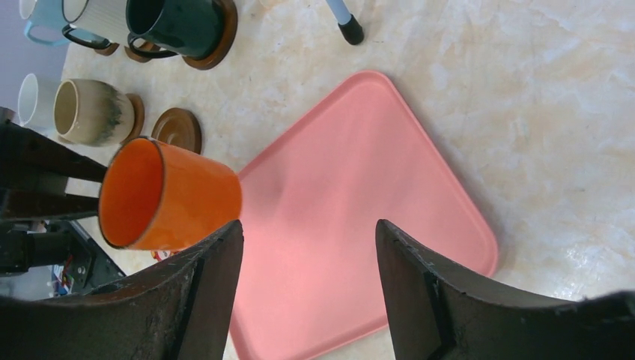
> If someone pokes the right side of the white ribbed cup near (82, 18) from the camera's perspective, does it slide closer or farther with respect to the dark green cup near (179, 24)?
Farther.
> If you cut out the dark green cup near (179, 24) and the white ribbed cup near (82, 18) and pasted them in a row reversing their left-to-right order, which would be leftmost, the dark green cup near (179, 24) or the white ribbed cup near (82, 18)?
The dark green cup.
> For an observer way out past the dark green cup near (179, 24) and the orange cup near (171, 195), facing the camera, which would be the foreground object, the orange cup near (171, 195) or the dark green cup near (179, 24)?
The dark green cup.
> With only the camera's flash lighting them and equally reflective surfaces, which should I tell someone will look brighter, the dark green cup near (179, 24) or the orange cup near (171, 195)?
The orange cup.
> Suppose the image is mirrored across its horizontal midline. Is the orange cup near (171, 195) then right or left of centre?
Left.
